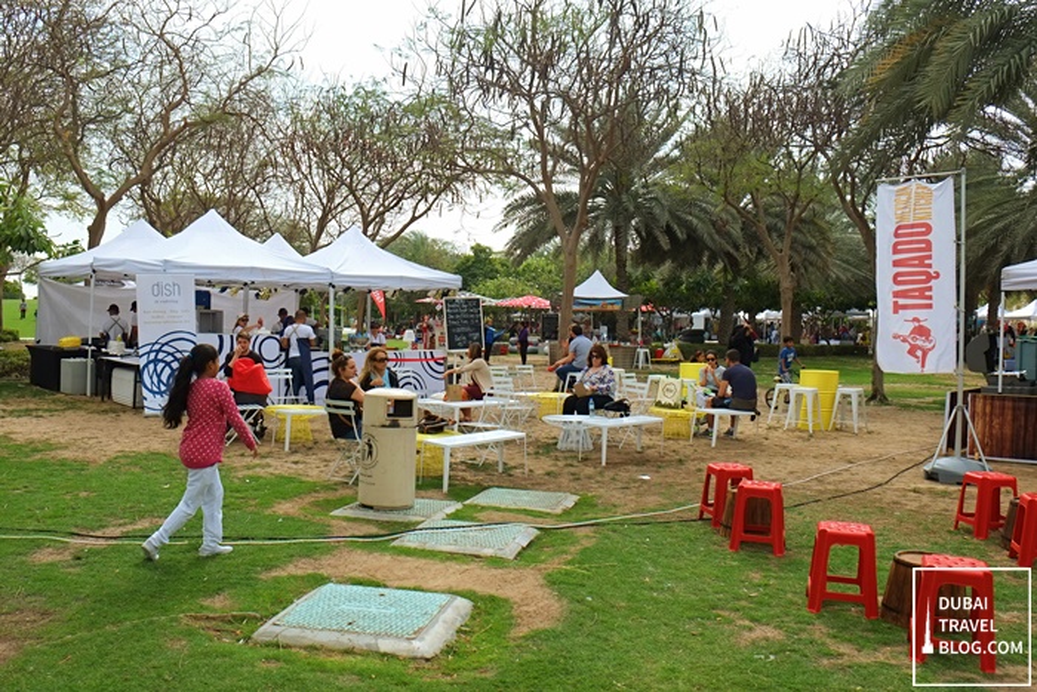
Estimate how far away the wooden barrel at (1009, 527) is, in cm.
642.2
